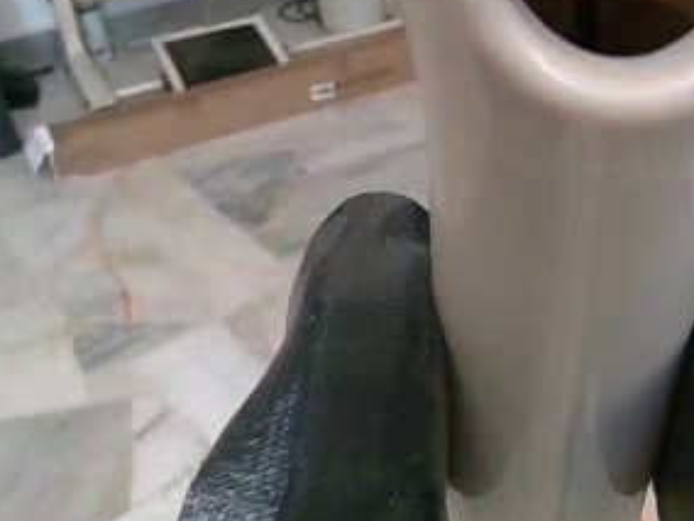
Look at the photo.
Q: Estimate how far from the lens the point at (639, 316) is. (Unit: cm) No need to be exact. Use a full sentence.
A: In camera coordinates, the point at (639, 316) has a depth of 7 centimeters.
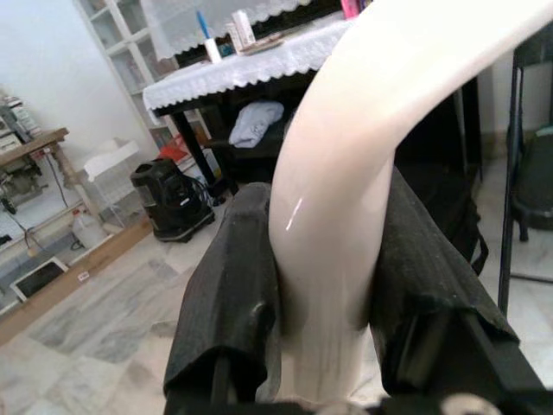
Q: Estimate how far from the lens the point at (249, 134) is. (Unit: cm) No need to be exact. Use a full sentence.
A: In camera coordinates, the point at (249, 134) has a depth of 128 centimeters.
